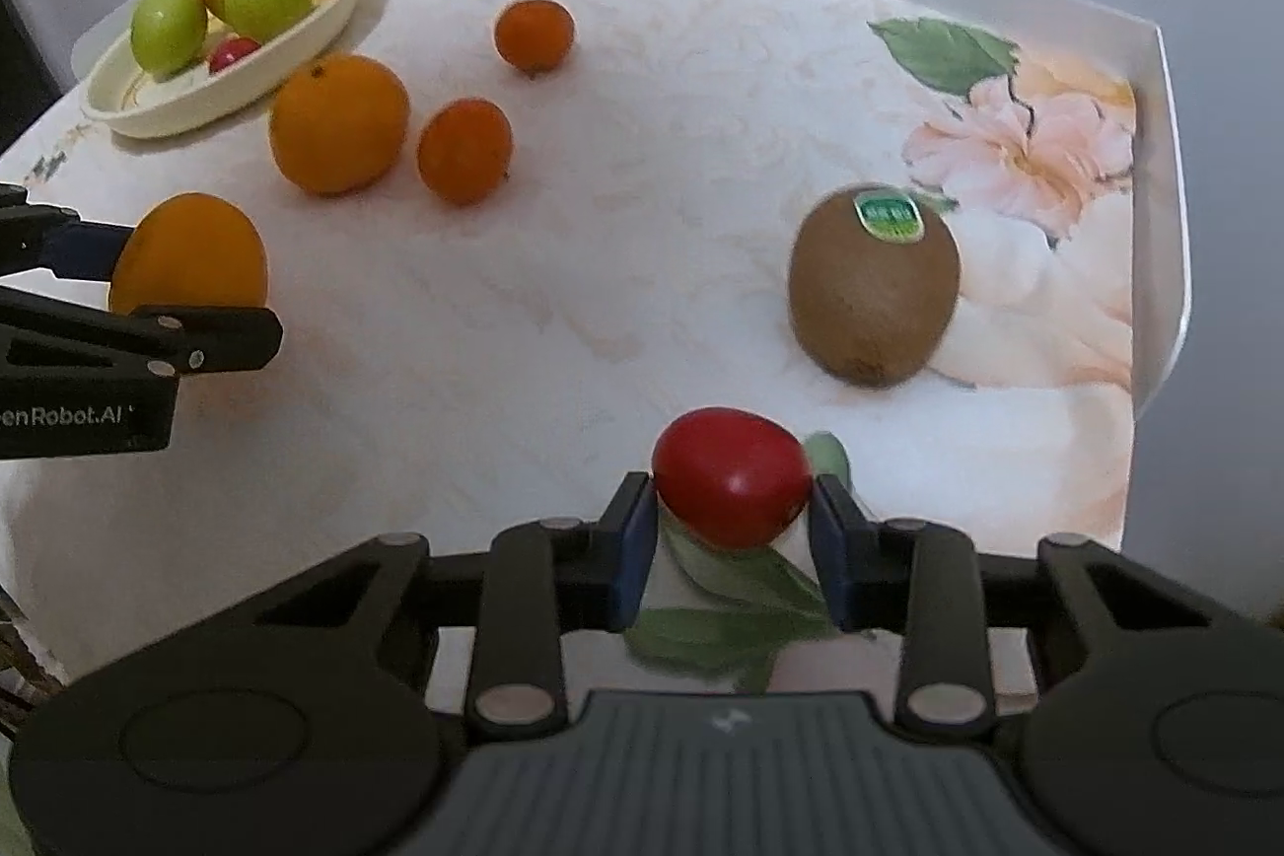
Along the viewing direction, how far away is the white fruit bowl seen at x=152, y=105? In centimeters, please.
roughly 26.8 cm
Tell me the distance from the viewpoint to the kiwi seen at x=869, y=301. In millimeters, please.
roughly 187 mm
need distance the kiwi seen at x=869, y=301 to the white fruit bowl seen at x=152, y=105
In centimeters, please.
roughly 34.4 cm
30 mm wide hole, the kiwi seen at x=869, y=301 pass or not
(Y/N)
N
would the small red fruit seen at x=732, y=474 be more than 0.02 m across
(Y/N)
Y
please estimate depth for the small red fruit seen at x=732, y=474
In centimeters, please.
roughly 13.7 cm
